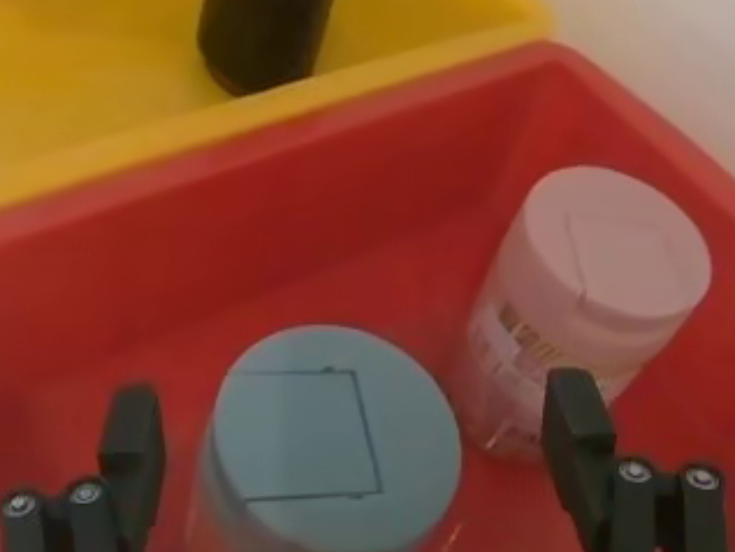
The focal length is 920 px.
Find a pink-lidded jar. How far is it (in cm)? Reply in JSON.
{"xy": [594, 272], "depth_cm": 21.8}
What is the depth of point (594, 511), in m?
0.15
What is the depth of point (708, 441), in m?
0.28
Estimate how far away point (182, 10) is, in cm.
38.3
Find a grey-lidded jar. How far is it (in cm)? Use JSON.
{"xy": [330, 446], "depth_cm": 17.2}
